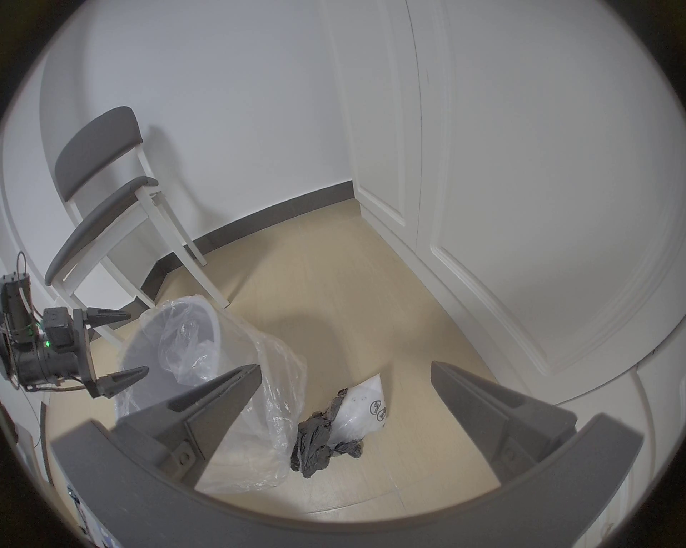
<question>How far into the scene is the spot at pixel (x=356, y=123), counting from the camera? Answer in cm. Answer in JSON.</question>
<answer>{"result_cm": 42.8}</answer>
<question>The spot at pixel (x=393, y=395) closer than 70 centimetres to the lens? Answer in JSON.</question>
<answer>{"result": true}</answer>
<question>Is the distance from the camera to the spot at pixel (x=188, y=325) smaller than the distance from the camera to the spot at pixel (x=394, y=387)? Answer in JSON.</question>
<answer>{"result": true}</answer>
<question>Tell me how far into the scene the spot at pixel (x=458, y=299) sits, measured from the camera. Answer in cm. Answer in JSON.</question>
<answer>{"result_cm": 32.8}</answer>
<question>Let me know the depth of the spot at pixel (x=460, y=290). Answer in cm. Answer in JSON.</question>
<answer>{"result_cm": 30.2}</answer>
<question>Find the real distance, not the image one, between the spot at pixel (x=393, y=395) and the spot at pixel (x=188, y=325). Answer in cm. Answer in JSON.</question>
<answer>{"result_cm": 38.4}</answer>
<question>Estimate the camera's range to the spot at pixel (x=336, y=379). Answer in cm. Answer in JSON.</question>
<answer>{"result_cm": 34.0}</answer>
<question>Measure the spot at pixel (x=394, y=387) to the spot at pixel (x=458, y=299), straight line. Answer in cm. Answer in JSON.</question>
<answer>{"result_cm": 21.1}</answer>
